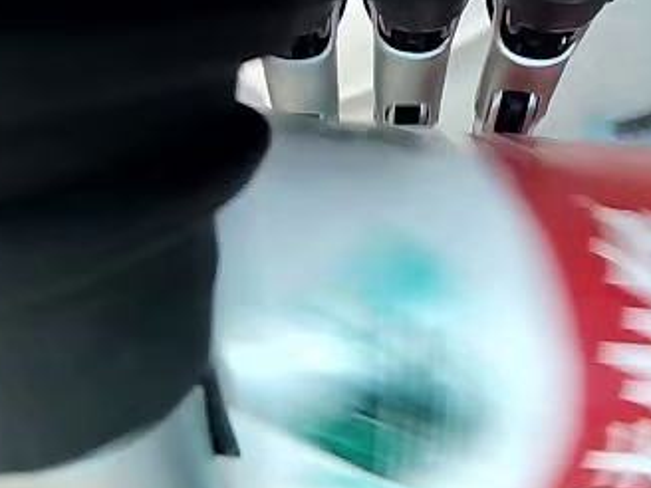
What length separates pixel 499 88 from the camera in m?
0.128

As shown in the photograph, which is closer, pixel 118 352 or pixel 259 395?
pixel 118 352

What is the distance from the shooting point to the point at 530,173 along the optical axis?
0.324ft

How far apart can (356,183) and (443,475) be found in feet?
0.147

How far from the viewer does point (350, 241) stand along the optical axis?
8.8 cm

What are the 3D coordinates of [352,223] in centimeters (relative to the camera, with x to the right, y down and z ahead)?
(0.4, -0.3, 8.8)

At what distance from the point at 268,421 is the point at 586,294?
0.165ft

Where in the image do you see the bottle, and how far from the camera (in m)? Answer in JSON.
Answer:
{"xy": [644, 340], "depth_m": 0.089}

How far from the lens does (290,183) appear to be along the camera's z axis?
0.089m

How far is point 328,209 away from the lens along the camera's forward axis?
0.290 ft

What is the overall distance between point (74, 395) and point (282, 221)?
36 mm

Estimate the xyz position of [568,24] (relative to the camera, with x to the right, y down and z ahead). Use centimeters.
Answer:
(4.1, -3.7, 9.7)

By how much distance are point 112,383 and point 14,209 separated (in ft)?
0.069

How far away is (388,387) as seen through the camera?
0.087 meters

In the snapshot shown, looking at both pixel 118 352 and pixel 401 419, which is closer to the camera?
pixel 118 352

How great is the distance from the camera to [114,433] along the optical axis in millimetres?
68

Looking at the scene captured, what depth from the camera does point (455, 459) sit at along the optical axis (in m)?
0.089
